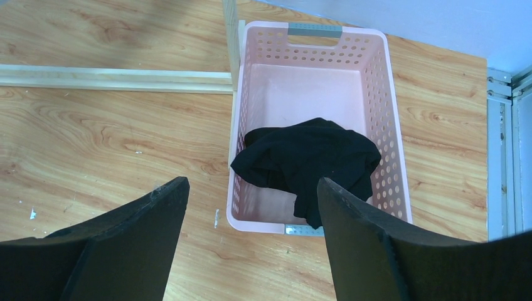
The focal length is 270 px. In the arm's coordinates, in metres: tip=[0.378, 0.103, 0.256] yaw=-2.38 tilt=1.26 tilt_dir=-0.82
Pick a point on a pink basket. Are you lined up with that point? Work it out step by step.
Pink basket: pixel (305, 81)
Going straight down, the gripper lands at: (254, 222)
Offset right in the picture: about 0.083 m
Offset up in the picture: about 0.242 m
Picture right, in the arm's axes = (cos(yaw), sin(yaw)) = (cos(-2.38), sin(-2.38)) = (-0.724, -0.690)
Picture up, in the arm's axes = (-sin(yaw), cos(yaw)) = (0.690, -0.724)
Move = offset right * picture right + offset up * picture up = 0.083 * (-0.724, -0.690) + 0.242 * (0.690, -0.724) = (0.107, -0.232) m
Target = tip + move = (0.378, 0.103) + (0.107, -0.232) = (0.485, -0.129) m
Length of the move = sqrt(0.107^2 + (-0.232)^2) = 0.255 m
Lined up (within 0.02 m)? 0.255 >= 0.02, so no
